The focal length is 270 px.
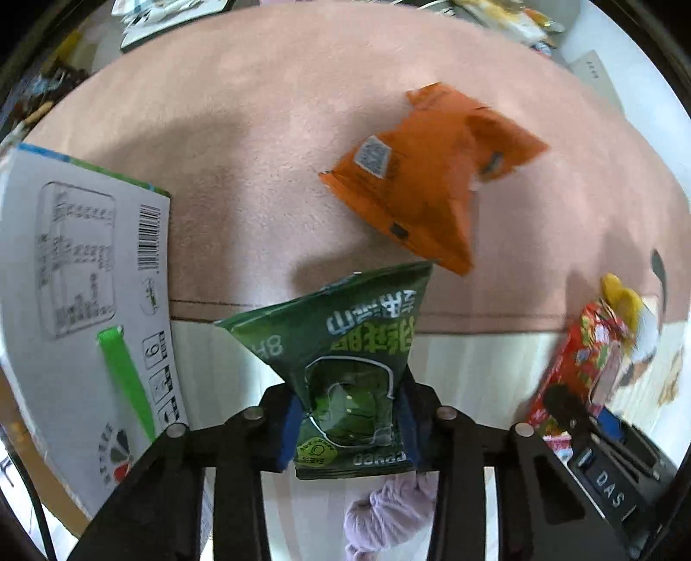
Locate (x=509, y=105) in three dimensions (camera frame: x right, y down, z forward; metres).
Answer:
(0.107, -0.124, 0.117)

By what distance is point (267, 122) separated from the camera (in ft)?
0.381

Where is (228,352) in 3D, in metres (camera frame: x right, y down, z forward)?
(-0.065, 0.032, 0.132)

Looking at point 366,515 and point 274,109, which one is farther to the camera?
point 366,515

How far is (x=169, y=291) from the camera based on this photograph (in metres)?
0.126

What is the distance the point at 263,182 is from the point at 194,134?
0.060 metres

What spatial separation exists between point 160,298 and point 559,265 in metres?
0.241

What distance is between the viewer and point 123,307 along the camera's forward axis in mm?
84

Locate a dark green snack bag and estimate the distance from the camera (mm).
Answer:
[345, 341], 87 mm

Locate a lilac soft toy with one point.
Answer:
[389, 508]

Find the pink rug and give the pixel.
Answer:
(258, 130)

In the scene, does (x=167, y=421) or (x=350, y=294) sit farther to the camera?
(x=167, y=421)

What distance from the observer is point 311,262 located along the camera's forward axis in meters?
0.127

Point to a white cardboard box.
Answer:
[82,310]

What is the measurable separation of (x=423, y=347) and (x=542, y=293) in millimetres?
87

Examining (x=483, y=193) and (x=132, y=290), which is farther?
(x=483, y=193)

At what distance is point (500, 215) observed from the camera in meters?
0.127

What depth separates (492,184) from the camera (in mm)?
124

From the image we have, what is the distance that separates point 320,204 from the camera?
123 mm

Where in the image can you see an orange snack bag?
[428, 172]

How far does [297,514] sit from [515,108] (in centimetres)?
33.6

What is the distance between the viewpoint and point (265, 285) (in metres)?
0.128
